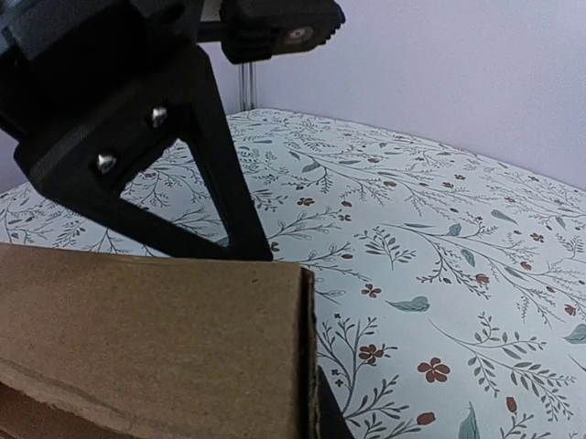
[INFO] gap fingertips the box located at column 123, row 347: 62 millimetres
